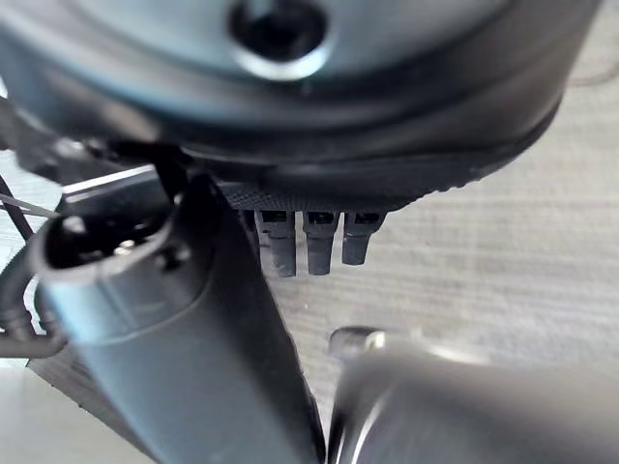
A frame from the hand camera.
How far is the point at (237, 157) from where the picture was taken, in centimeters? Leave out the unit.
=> 5.9
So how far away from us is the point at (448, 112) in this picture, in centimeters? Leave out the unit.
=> 5.5
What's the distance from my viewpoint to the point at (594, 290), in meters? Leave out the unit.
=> 0.486
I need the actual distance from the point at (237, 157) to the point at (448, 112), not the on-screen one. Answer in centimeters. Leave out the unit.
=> 4.2
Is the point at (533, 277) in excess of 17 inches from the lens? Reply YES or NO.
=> YES.
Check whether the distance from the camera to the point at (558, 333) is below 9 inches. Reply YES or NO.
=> NO.
